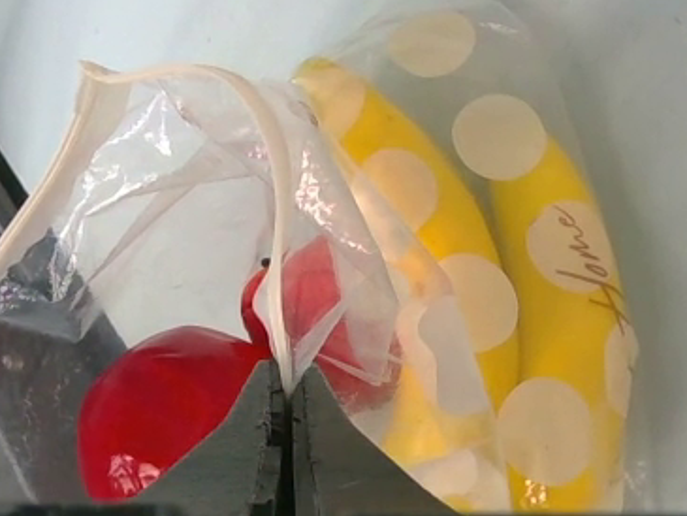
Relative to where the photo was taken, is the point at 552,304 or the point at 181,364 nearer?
the point at 181,364

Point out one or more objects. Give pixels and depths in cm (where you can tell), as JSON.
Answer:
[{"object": "red round fruit", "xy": [166, 409]}, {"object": "yellow banana", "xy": [543, 277], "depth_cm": 23.7}]

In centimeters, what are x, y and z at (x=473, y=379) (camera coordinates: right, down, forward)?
(3.7, 3.5, 21.3)

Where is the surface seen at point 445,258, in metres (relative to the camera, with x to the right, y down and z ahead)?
(0.030, 0.000, 0.225)

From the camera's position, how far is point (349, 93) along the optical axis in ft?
0.81

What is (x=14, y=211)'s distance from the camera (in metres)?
0.51

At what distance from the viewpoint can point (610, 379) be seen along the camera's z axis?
0.766ft

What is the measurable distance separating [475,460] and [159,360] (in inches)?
3.72

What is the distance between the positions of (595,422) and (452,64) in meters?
0.14

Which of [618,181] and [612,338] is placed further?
[618,181]

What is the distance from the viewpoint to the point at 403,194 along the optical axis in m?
0.23

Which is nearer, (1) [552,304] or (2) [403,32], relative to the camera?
(1) [552,304]

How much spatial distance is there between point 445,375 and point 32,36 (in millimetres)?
400

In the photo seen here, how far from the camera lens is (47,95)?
1.547 feet

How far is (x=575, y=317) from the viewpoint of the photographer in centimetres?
23.4

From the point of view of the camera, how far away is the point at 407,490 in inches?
3.25

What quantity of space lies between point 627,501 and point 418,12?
20.3 cm

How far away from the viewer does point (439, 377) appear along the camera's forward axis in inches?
8.01
